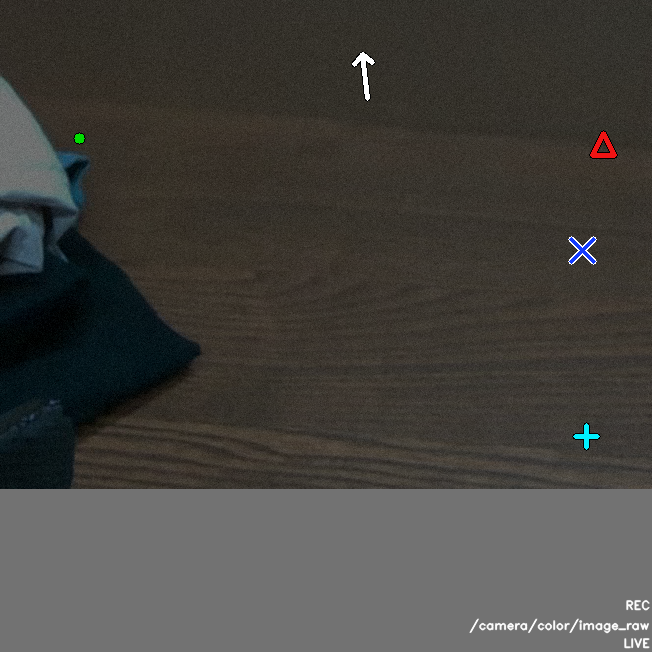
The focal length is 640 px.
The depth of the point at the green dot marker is 56.0cm.
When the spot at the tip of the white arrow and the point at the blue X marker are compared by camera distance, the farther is the spot at the tip of the white arrow.
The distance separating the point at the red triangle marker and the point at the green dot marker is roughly 47.9cm.
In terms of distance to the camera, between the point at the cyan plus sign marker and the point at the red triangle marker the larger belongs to the point at the red triangle marker.
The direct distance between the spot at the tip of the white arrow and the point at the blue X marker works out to 27.1cm.
